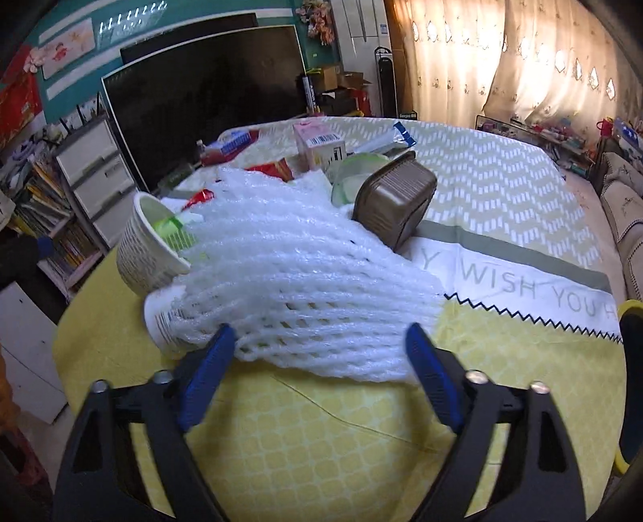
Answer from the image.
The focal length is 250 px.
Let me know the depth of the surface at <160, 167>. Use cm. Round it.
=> 121 cm
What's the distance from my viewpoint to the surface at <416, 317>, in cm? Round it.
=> 12 cm
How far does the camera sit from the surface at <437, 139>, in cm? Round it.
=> 30 cm
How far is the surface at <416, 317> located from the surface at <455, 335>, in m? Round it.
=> 0.04 m
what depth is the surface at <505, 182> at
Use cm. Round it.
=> 23 cm
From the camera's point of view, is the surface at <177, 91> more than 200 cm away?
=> no
